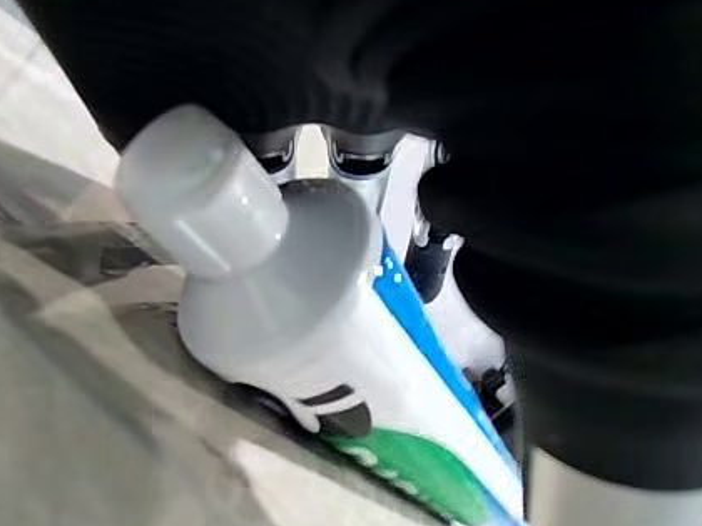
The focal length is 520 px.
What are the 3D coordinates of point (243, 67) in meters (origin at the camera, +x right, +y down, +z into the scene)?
(-0.014, -0.024, 0.069)

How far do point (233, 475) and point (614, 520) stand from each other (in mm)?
66

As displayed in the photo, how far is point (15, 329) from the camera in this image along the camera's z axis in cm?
8.3

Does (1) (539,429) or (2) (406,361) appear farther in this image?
(2) (406,361)

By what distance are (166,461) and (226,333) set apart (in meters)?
0.025

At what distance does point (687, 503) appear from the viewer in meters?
0.080

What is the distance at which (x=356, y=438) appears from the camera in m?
0.120

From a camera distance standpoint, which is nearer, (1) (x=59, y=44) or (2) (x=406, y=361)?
(1) (x=59, y=44)

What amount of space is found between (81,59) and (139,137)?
0.012m

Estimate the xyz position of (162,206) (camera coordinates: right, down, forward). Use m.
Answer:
(-0.027, -0.008, 0.075)

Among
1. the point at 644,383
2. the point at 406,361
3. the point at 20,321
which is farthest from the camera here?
the point at 406,361

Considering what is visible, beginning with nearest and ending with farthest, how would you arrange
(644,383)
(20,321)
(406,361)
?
(644,383) → (20,321) → (406,361)

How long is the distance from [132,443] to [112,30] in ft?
0.200

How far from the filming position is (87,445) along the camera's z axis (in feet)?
0.257

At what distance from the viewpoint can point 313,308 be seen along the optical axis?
8.7cm

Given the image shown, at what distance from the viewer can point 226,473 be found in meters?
0.093

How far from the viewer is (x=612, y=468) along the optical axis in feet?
0.249

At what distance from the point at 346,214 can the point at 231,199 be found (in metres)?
0.022

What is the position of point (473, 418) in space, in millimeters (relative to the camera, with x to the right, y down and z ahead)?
(34, 43, 143)

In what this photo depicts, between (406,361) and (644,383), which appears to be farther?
(406,361)

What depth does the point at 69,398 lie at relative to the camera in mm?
81

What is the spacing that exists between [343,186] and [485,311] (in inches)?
1.37

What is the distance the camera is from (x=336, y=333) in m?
0.090
